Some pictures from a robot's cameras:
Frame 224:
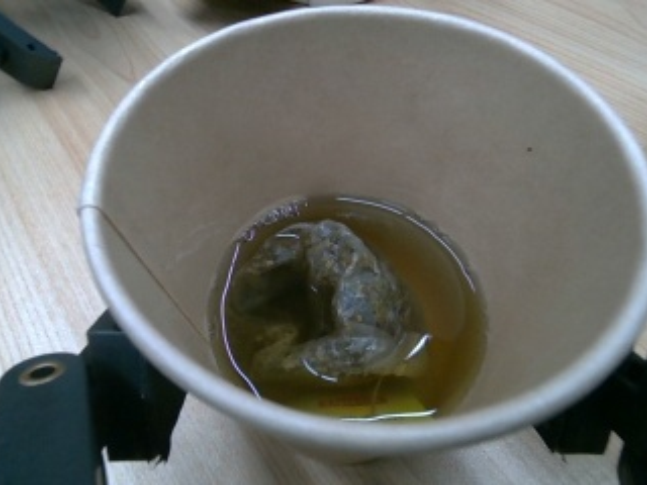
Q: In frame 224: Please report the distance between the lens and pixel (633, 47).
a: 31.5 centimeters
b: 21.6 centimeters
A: b
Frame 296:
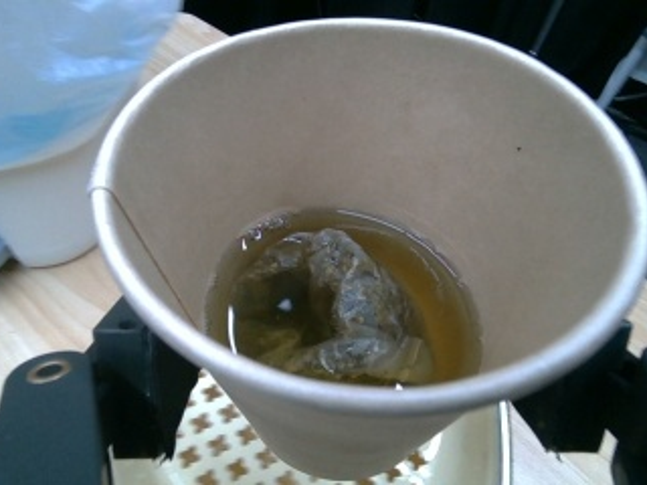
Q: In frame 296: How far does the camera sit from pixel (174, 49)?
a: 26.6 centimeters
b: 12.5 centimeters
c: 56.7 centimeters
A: c
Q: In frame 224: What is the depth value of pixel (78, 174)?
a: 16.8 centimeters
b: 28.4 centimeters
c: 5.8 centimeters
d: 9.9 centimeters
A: a
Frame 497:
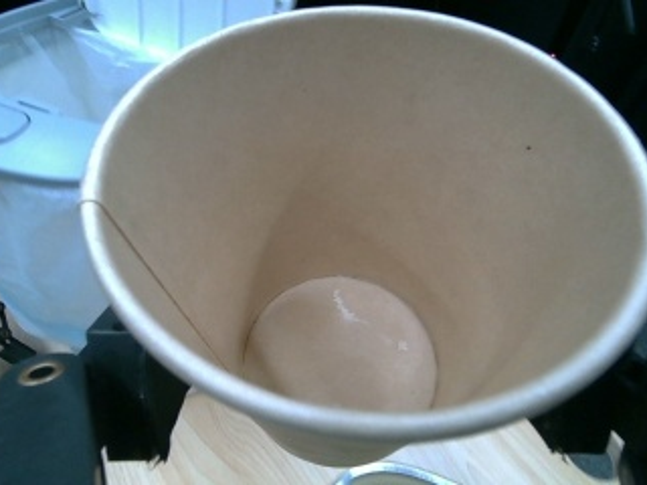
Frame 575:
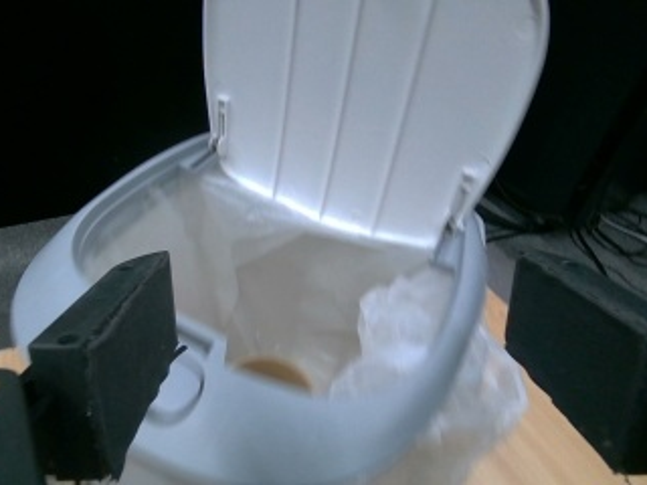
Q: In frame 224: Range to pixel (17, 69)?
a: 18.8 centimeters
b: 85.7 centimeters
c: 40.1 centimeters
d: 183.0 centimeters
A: a
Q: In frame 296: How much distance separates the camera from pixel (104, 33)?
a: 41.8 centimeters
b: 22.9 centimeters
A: b
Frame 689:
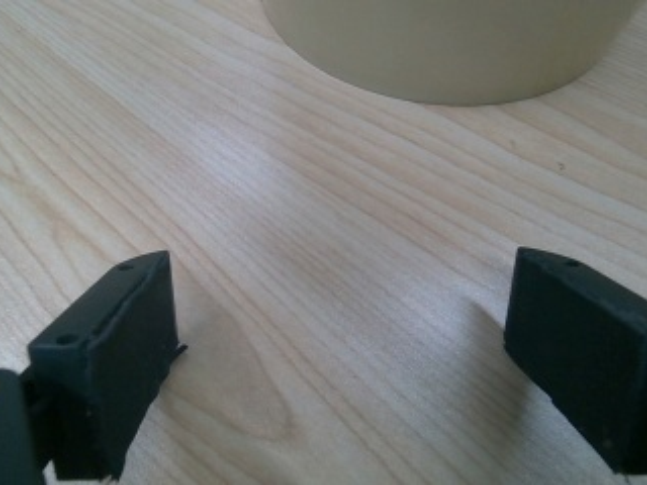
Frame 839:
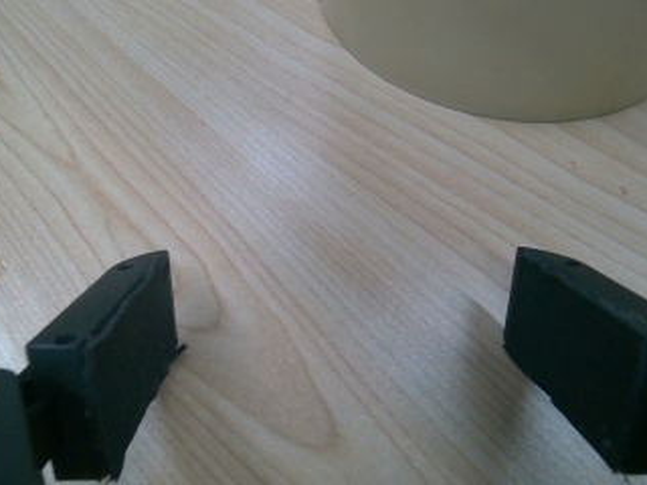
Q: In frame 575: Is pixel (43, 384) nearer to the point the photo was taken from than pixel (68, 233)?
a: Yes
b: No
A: a
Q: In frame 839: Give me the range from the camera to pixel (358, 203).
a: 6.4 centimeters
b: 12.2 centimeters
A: b
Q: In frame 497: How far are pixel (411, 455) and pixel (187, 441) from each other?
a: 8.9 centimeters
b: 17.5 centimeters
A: b
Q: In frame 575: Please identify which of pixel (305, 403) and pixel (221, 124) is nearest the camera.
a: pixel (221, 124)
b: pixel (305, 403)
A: b
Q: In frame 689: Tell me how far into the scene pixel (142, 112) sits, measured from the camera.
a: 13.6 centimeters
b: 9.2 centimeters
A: a
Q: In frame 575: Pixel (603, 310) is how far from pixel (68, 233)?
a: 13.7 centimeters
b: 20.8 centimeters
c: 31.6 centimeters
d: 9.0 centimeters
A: b
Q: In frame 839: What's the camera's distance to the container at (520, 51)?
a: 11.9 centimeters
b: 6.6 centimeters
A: a
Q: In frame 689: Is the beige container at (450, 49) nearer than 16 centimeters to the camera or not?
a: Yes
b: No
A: a
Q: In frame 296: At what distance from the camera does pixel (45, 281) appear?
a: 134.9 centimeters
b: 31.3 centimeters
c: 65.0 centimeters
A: b
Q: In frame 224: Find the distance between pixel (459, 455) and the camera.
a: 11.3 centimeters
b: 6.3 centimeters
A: a
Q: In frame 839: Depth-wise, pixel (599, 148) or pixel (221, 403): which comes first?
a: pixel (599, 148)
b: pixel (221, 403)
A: b
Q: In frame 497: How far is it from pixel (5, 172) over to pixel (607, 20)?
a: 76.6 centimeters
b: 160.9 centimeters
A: b
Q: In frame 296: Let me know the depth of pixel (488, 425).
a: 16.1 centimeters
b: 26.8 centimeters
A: a
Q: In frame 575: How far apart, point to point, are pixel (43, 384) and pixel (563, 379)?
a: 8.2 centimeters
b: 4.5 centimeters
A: a
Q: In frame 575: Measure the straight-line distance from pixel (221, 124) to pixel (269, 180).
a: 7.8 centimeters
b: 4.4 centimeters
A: b
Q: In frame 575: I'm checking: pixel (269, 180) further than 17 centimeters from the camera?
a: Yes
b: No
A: a
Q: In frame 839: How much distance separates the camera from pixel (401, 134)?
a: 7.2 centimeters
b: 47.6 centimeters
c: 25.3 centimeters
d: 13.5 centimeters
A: d
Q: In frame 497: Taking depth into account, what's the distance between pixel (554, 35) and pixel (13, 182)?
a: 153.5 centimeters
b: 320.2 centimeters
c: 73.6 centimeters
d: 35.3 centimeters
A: a
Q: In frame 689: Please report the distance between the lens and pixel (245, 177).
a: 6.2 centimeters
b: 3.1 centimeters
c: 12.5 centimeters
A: c
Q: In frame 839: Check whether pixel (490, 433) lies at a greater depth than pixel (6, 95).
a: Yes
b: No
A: b
